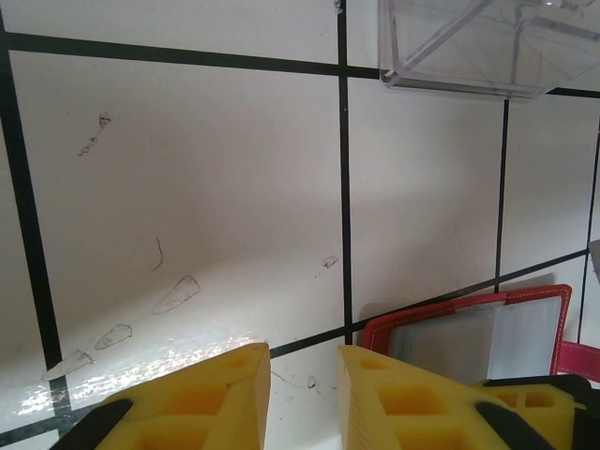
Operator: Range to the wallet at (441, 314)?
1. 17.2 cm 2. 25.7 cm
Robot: 1
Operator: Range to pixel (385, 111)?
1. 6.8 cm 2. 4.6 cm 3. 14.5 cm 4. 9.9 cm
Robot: 3
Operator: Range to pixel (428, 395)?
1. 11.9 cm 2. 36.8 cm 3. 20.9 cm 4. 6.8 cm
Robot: 4
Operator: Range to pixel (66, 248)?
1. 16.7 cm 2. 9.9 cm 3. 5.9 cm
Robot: 2
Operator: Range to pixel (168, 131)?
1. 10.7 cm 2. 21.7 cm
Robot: 1
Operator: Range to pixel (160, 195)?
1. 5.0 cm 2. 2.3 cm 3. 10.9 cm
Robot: 3
